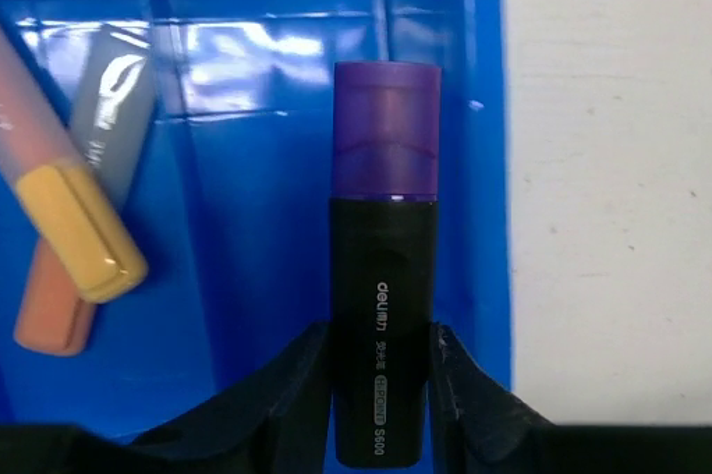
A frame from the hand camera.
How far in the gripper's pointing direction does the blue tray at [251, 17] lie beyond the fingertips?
Roughly 12.0 centimeters ahead of the tips.
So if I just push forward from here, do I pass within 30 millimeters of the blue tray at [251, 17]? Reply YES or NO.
NO.
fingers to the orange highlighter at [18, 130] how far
Something like 13.2 centimeters.
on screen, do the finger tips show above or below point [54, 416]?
In the picture, the finger tips are above point [54, 416].
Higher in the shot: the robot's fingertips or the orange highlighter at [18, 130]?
In the shot, the orange highlighter at [18, 130] appears higher than the robot's fingertips.
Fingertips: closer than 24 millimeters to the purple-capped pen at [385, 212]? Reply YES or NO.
NO.
